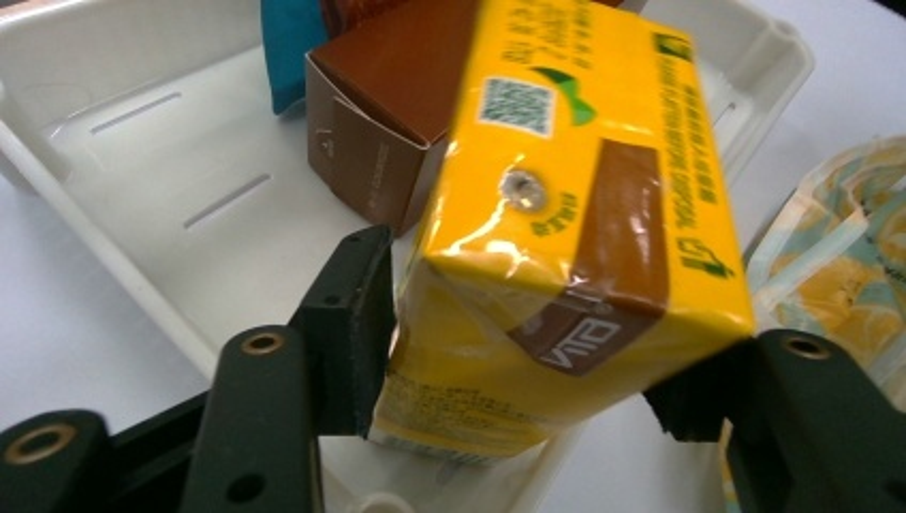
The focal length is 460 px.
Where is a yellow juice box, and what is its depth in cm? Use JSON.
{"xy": [573, 293], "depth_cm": 5.2}
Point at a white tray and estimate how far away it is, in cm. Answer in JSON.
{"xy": [146, 142], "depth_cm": 17.4}
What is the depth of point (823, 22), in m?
0.351
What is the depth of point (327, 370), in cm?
7.3
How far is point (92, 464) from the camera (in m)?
0.053
